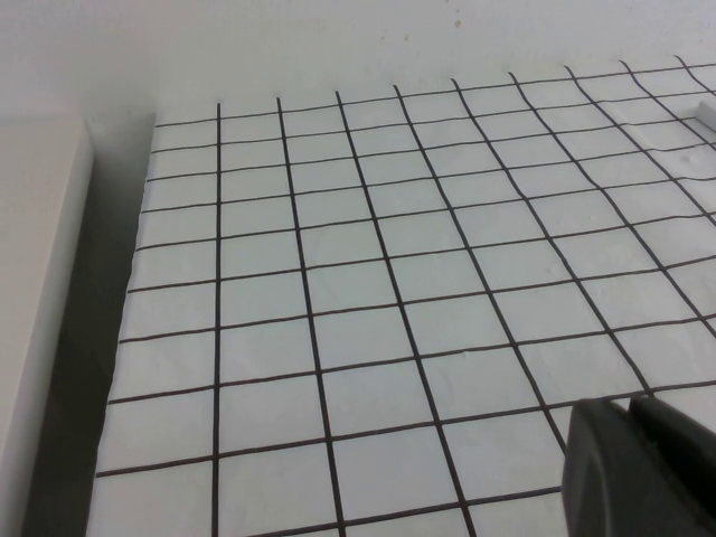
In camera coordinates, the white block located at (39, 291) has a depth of 39.4 cm.
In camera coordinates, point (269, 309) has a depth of 37.1 cm.
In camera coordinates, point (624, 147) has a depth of 48.9 cm.
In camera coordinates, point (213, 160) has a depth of 50.1 cm.
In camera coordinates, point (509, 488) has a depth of 28.0 cm.
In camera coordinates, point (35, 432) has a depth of 34.1 cm.
